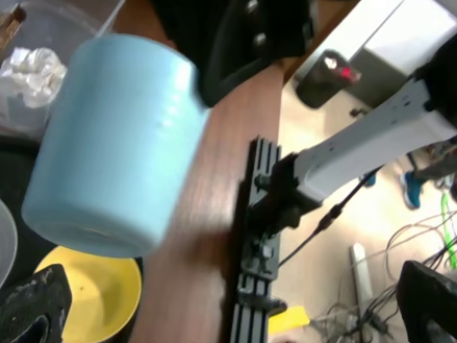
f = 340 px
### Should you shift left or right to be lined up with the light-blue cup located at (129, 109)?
left

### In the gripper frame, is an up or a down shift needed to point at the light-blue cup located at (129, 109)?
up

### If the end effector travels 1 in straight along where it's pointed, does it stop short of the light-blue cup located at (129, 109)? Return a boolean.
true

